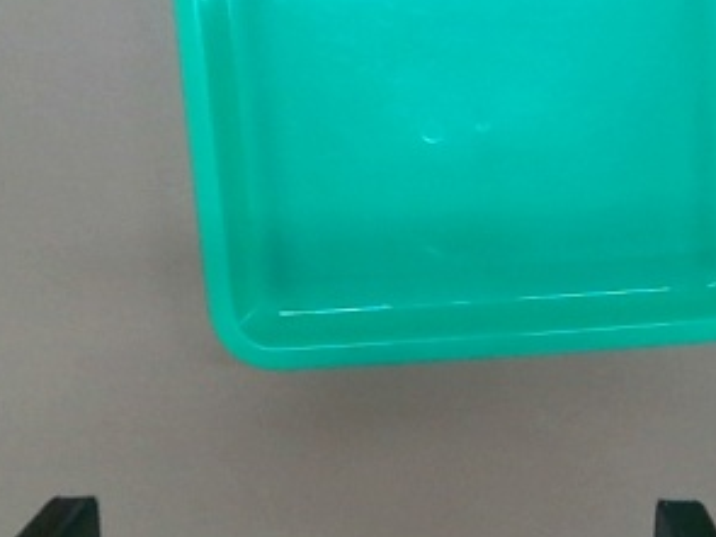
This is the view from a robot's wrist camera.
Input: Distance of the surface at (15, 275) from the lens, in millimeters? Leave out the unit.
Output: 602
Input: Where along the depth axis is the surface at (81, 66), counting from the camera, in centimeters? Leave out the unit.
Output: 56.1
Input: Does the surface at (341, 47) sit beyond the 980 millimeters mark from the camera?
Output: no
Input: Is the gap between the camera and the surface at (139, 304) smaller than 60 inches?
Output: yes
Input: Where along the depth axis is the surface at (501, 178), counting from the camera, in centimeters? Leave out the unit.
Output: 55.5
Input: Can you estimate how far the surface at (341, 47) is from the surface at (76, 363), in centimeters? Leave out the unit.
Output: 25.9
